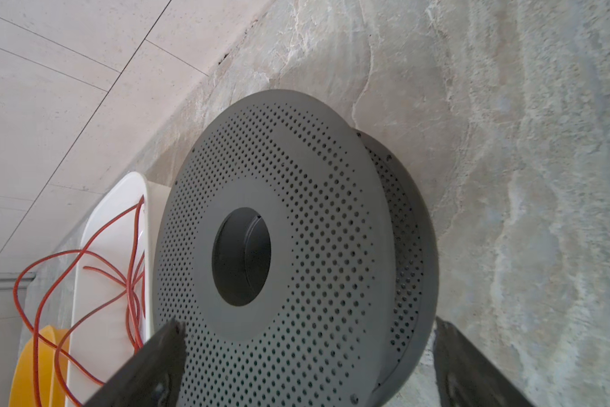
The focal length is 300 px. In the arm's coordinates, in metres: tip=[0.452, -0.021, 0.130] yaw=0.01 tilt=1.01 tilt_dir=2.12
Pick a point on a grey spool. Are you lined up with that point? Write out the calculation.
Grey spool: pixel (276, 234)
Spot straight below the gripper: (367, 325)
Error right in the picture ~ -0.054 m
Error up in the picture ~ 0.039 m
Picture right, in the arm's axes = (cos(yaw), sin(yaw)) = (cos(0.01), sin(0.01)) = (1.000, 0.010)
Picture up, in the arm's axes = (-sin(yaw), cos(yaw)) = (-0.010, 1.000)
Move = error right * picture right + error up * picture up = -0.054 * (1.000, 0.010) + 0.039 * (-0.010, 1.000) = (-0.054, 0.038) m
Target = tip + move = (0.452, -0.021) + (-0.054, 0.038) = (0.398, 0.017) m
Length of the move = sqrt((-0.054)**2 + 0.038**2) = 0.066 m
Lined up (within 0.02 m)? 0.066 >= 0.02, so no
